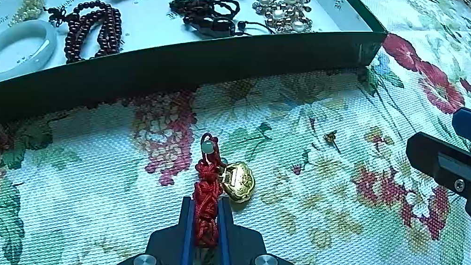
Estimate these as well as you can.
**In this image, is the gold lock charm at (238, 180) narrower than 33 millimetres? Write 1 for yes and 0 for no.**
1

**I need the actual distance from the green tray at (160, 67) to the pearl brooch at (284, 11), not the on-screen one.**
Approx. 116 millimetres.

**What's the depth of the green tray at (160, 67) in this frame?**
Approx. 149 millimetres.

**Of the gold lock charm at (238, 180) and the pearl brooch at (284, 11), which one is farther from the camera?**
The pearl brooch.

